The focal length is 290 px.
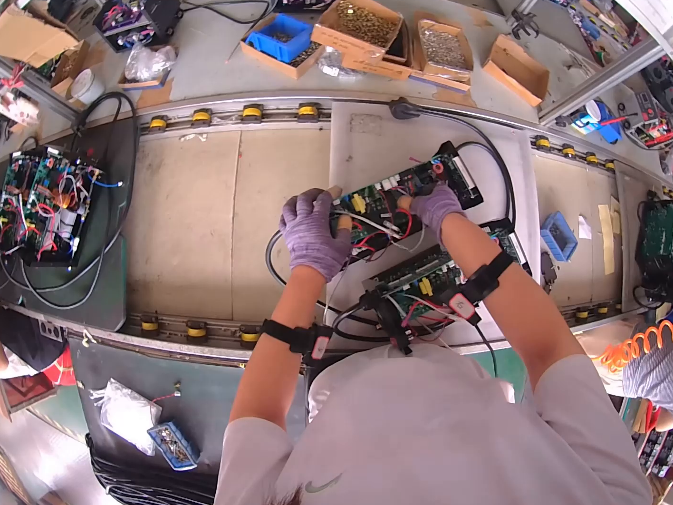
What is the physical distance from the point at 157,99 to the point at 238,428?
0.839 meters

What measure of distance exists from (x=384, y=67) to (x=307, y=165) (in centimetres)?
33.3

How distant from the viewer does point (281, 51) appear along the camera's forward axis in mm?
573

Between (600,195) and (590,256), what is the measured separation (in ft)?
0.959

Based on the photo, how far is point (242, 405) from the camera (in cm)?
34.8

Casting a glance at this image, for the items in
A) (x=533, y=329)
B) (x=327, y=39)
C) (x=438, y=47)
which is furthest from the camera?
(x=438, y=47)

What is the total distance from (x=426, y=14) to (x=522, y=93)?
0.401 m

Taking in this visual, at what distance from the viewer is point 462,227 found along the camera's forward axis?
1.217ft

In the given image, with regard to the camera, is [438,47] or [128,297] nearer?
[438,47]

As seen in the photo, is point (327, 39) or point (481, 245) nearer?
point (481, 245)

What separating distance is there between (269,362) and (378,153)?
51.8 centimetres

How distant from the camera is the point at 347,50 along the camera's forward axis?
0.568 metres

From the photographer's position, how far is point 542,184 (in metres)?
0.829

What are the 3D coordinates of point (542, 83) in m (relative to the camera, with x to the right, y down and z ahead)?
(0.764, -0.622, 0.743)

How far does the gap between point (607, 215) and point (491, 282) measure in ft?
3.572

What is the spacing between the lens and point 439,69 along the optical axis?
61.2cm

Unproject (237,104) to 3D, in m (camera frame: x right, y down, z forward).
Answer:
(-0.265, -0.392, 0.676)

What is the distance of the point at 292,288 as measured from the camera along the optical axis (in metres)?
0.410

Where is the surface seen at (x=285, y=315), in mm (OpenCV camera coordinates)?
(-72, 88, 401)

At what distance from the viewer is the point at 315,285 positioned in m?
0.408

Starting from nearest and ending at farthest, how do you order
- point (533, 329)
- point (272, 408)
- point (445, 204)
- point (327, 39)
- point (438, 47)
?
point (533, 329) → point (272, 408) → point (445, 204) → point (327, 39) → point (438, 47)

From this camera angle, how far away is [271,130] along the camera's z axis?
0.726m

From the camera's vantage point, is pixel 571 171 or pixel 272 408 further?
pixel 571 171
